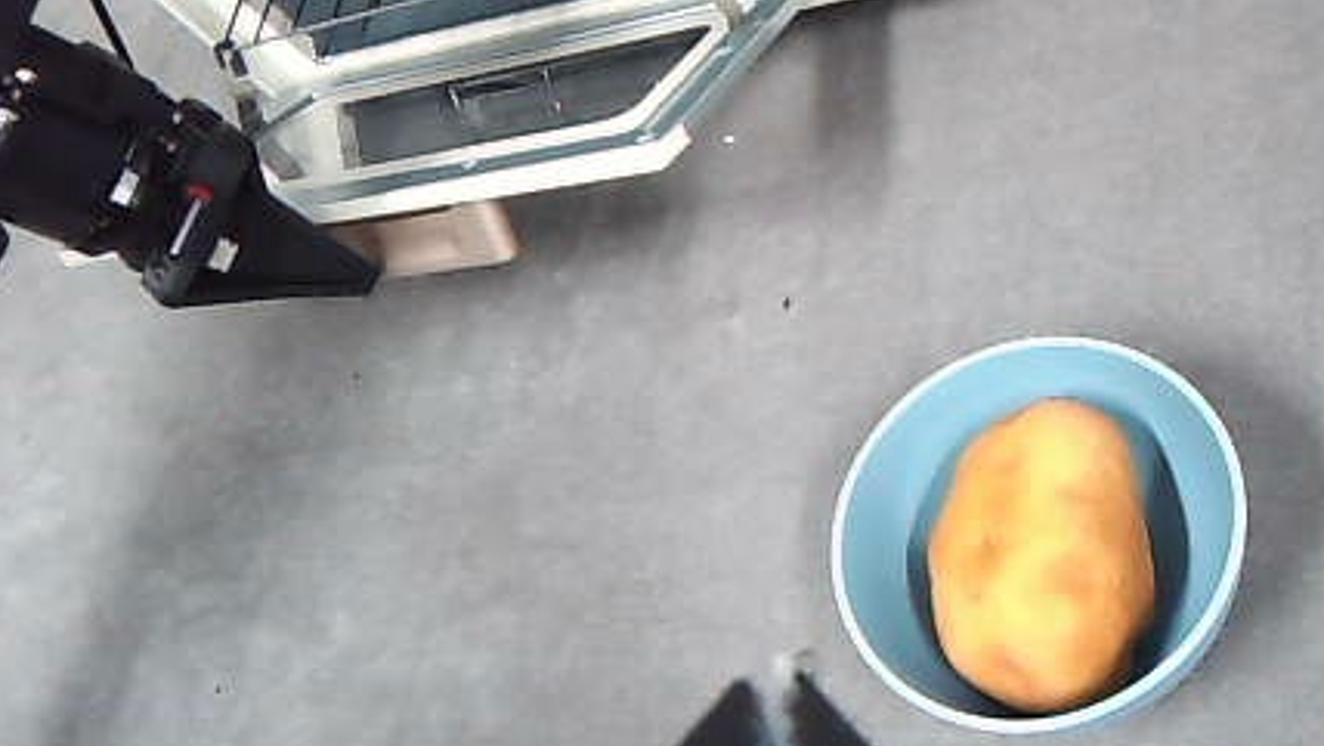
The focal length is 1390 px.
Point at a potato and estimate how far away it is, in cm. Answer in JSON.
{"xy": [1044, 577], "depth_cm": 38.5}
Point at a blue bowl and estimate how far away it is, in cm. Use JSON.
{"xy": [898, 478], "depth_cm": 43.9}
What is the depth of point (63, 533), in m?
0.674
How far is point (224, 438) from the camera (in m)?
0.653
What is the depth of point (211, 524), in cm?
63.1
